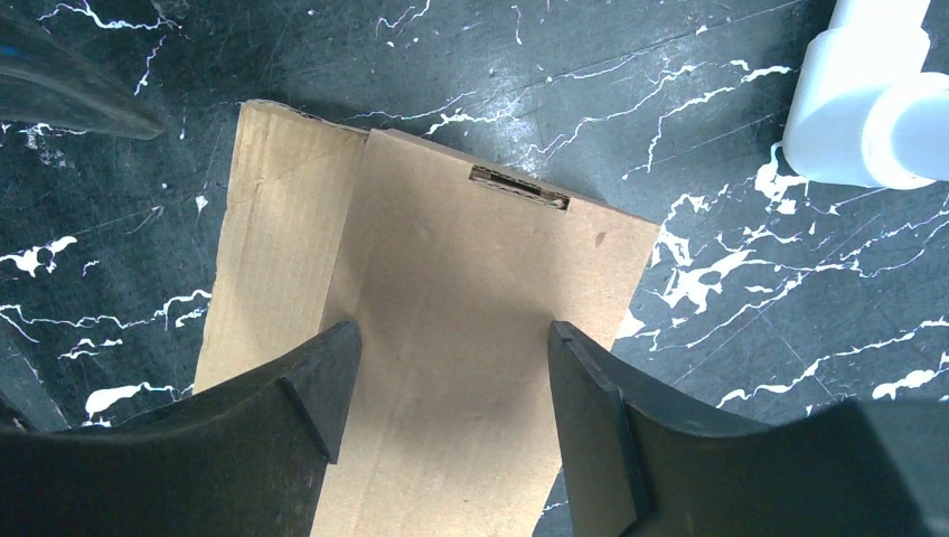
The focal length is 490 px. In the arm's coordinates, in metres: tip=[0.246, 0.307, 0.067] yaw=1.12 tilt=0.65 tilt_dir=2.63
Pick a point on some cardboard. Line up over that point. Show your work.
Cardboard: at (384, 232)
Where the gripper would land: (449, 329)
Offset right in the picture ≈ -0.018 m
Offset up in the picture ≈ 0.030 m
Picture right, in the arm's axes = (cos(yaw), sin(yaw)) = (cos(1.12), sin(1.12)) = (0.436, 0.900)
Picture up, in the arm's axes = (-sin(yaw), cos(yaw)) = (-0.900, 0.436)
Move = offset right * picture right + offset up * picture up = -0.018 * (0.436, 0.900) + 0.030 * (-0.900, 0.436) = (-0.035, -0.003) m
Target = tip + move = (0.246, 0.307) + (-0.035, -0.003) = (0.211, 0.304) m
Length of the move = sqrt((-0.035)^2 + (-0.003)^2) = 0.035 m
Already lined up (within 0.02 m)? 0.035 >= 0.02, so no
